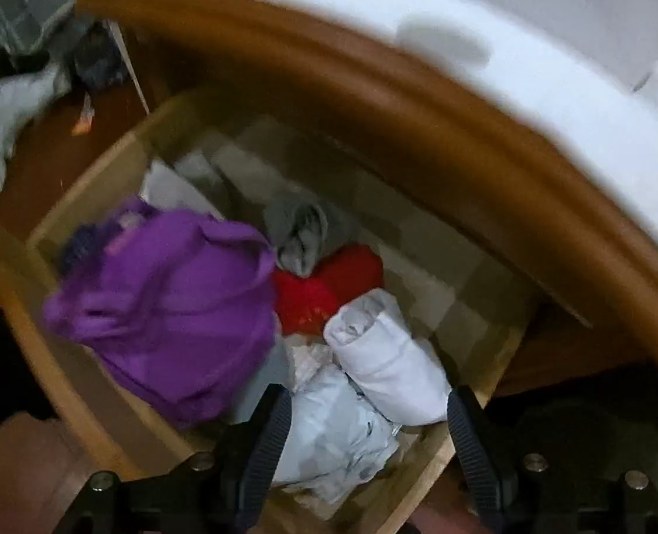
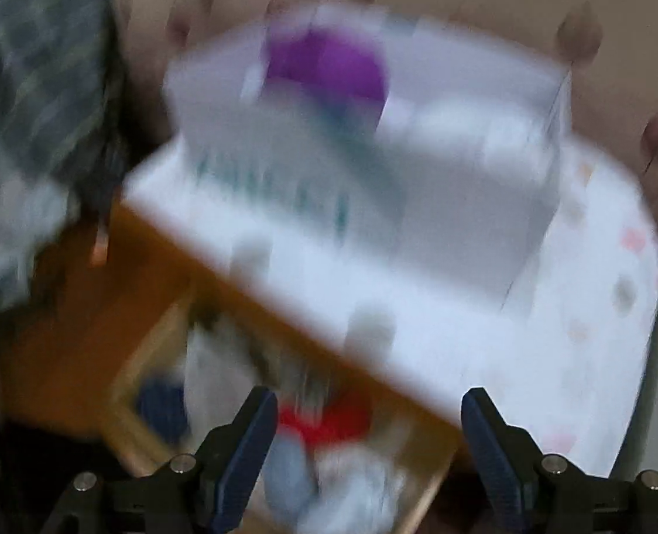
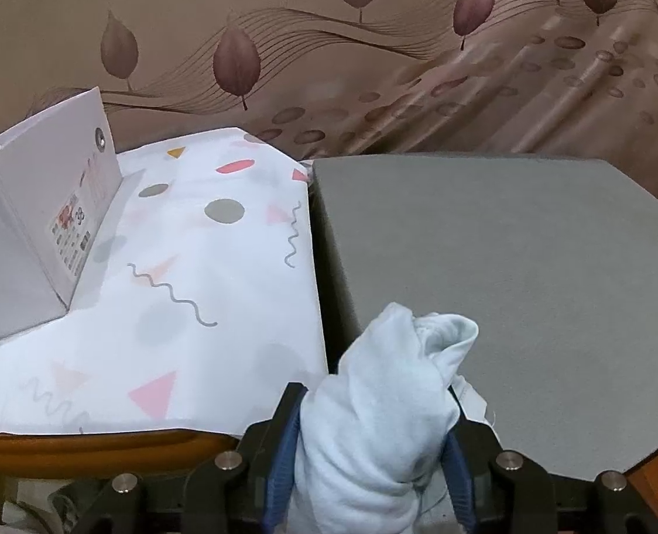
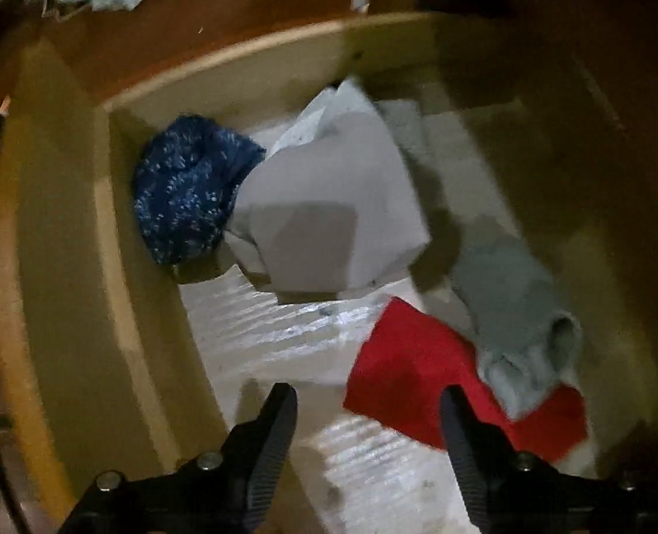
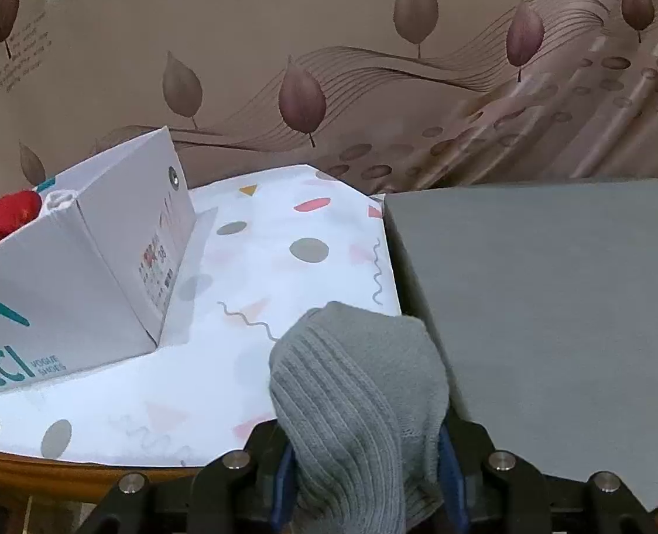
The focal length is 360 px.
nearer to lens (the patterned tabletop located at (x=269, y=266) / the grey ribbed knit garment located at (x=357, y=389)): the grey ribbed knit garment
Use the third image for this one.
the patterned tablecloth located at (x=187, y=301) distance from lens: 0.189 m
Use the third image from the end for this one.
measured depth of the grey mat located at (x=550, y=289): 0.225 m
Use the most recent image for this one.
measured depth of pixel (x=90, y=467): 0.147 m
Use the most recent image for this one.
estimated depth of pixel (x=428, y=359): 0.106 m
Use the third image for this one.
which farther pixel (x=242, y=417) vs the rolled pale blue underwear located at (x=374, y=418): pixel (x=242, y=417)
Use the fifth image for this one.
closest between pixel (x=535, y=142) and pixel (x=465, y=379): pixel (x=465, y=379)
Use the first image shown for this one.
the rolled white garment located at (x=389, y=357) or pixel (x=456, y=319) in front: the rolled white garment located at (x=389, y=357)
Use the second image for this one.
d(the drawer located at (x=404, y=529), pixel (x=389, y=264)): 0.259 m
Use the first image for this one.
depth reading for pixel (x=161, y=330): 0.200 m
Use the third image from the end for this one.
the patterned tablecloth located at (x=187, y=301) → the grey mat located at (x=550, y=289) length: 0.242 m
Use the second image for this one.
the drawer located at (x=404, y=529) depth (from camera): 0.277 m
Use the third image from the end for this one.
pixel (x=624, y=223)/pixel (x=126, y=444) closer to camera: pixel (x=126, y=444)
